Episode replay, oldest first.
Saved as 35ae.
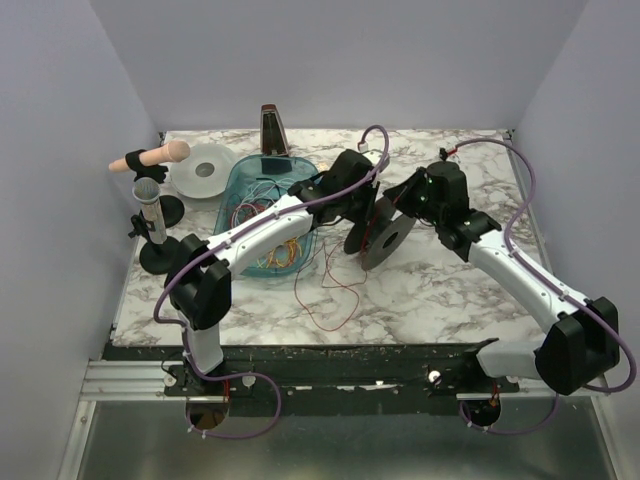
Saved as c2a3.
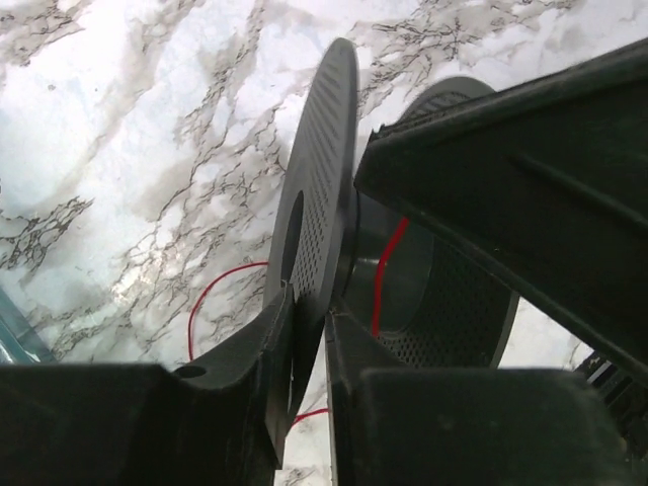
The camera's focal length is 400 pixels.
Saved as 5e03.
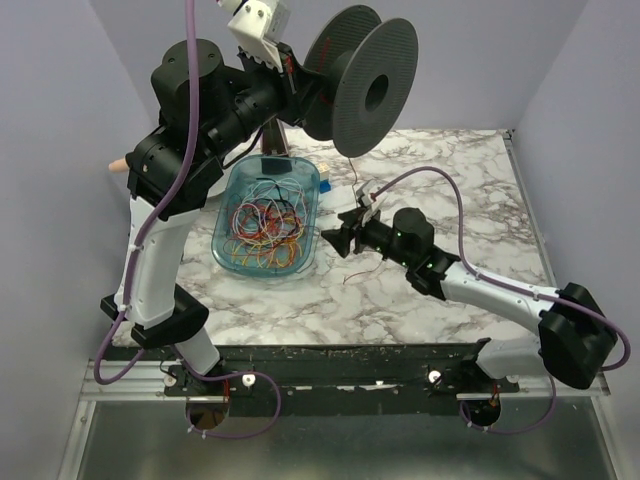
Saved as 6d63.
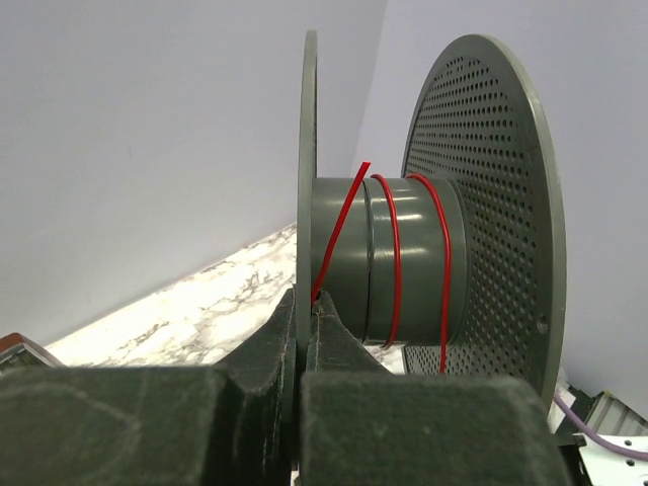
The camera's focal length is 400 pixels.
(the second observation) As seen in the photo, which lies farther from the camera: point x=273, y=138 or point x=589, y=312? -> Point x=273, y=138.
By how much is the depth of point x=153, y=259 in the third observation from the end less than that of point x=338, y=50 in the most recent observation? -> 47.5cm.
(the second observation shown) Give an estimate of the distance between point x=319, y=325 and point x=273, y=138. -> 21.9cm.
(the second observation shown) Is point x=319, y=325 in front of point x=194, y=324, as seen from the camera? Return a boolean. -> True
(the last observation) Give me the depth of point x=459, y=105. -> 17.0cm.
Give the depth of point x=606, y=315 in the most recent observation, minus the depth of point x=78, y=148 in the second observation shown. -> 45.0cm.
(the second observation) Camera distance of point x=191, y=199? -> 29.5cm.
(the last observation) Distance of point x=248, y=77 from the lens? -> 66.5cm.
